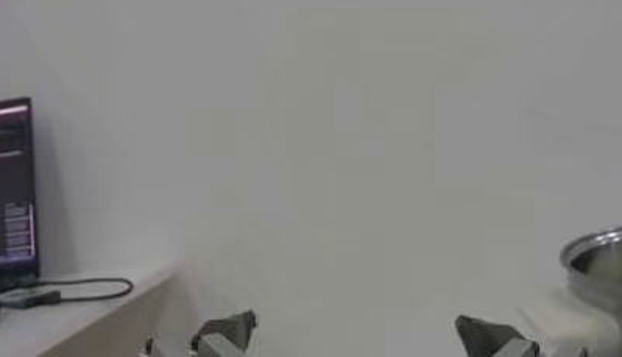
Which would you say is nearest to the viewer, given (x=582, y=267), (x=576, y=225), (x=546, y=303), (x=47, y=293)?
(x=546, y=303)

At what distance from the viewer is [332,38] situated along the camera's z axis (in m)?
0.680

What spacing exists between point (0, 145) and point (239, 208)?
0.342 meters

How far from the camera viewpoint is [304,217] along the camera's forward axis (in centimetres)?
69.5

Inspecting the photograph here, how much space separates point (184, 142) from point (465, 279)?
422 millimetres

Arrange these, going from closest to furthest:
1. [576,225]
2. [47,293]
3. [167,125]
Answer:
[47,293]
[576,225]
[167,125]

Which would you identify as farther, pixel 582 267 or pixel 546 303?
pixel 582 267

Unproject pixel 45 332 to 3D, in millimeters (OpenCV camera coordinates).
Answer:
(-236, 138, 462)

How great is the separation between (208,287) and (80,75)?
0.349 metres

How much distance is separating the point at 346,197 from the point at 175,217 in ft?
0.797

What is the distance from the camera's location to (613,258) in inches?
17.26

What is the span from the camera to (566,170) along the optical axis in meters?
0.635

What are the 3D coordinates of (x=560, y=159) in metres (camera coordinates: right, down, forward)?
(0.318, -0.024, 0.636)

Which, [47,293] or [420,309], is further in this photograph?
[420,309]

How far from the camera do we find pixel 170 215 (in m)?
0.728

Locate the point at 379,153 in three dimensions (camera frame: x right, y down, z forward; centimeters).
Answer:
(9.1, -3.2, 67.4)

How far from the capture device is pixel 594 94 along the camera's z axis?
0.626 meters

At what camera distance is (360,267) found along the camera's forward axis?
2.246ft

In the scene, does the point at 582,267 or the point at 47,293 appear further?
the point at 47,293

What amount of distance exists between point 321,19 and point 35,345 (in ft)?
1.617

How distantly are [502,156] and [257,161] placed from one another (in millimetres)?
322

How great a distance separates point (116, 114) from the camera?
736mm

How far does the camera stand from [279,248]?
703 mm
